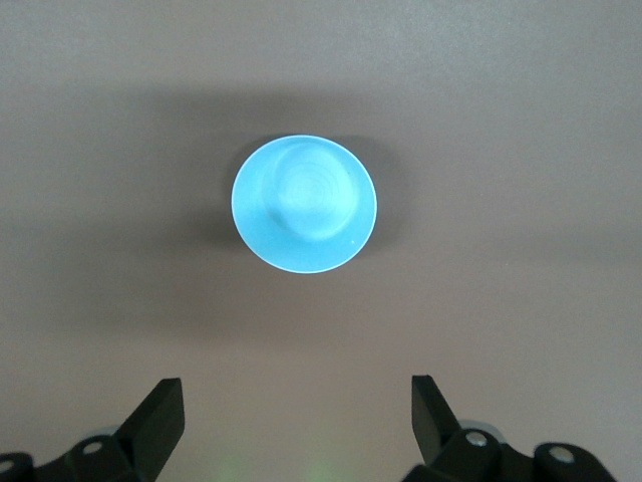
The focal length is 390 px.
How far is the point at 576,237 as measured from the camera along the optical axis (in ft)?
1.20

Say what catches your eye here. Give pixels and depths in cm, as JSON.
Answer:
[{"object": "blue bowl", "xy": [304, 203], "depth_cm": 36.5}]

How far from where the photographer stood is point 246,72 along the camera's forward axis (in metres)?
0.32

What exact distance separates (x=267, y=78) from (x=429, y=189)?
0.17 m

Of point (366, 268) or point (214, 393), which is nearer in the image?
point (366, 268)

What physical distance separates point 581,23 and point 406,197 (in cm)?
18.6

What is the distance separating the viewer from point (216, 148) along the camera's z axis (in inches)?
13.78

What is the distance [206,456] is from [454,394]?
335 mm

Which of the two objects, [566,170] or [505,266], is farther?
[505,266]

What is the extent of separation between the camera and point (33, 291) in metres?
0.42

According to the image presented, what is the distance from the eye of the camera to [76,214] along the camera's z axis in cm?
38.4

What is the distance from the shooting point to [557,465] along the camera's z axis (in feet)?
0.30

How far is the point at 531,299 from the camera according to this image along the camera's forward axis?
0.40 m

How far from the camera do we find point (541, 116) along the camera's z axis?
0.32m

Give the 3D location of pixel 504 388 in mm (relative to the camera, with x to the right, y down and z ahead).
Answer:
(207, 167, 443)

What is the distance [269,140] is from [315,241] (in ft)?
0.34

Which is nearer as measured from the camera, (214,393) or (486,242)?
(486,242)

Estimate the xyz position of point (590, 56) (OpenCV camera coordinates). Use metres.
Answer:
(0.211, -0.147, 0.304)
